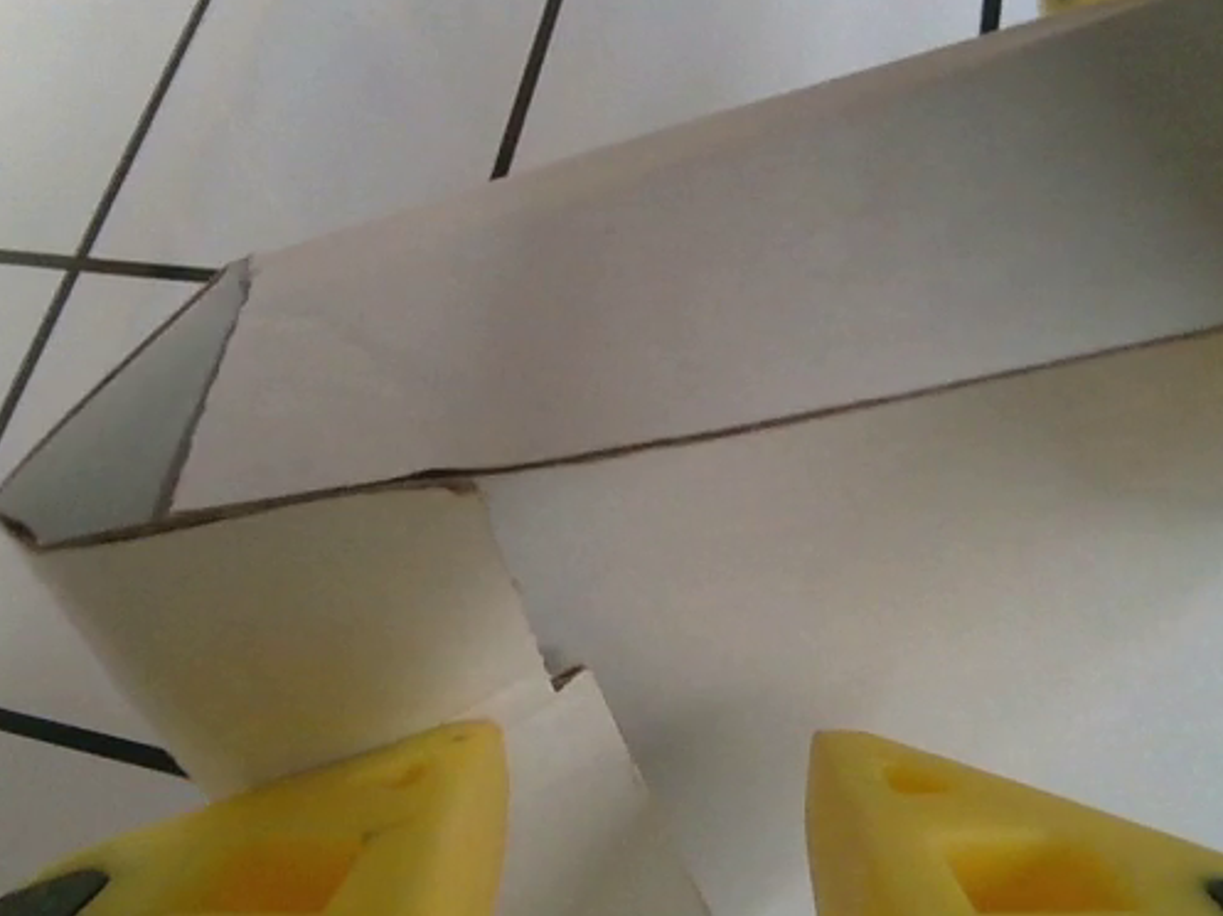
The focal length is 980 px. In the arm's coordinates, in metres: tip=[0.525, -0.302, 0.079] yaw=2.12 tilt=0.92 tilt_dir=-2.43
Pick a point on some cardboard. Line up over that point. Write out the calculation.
Cardboard: at (463, 407)
Where the gripper would land: (738, 820)
Error right in the image ≈ 0.000 m
Error up in the image ≈ 0.015 m
Image right, in the arm's axes = (cos(yaw), sin(yaw)) = (cos(2.12), sin(2.12)) = (-0.522, 0.853)
Image up, in the arm's axes = (-sin(yaw), cos(yaw)) = (-0.853, -0.522)
Move = error right × image right + error up × image up = 0.000 × (-0.522, 0.853) + 0.015 × (-0.853, -0.522) = (-0.013, -0.008) m
Target = tip + move = (0.525, -0.302) + (-0.013, -0.008) = (0.512, -0.310) m
Length of the move = √((-0.013)² + (-0.008)²) = 0.015 m
Already lined up (within 0.02 m)? 0.015 < 0.02, so yes
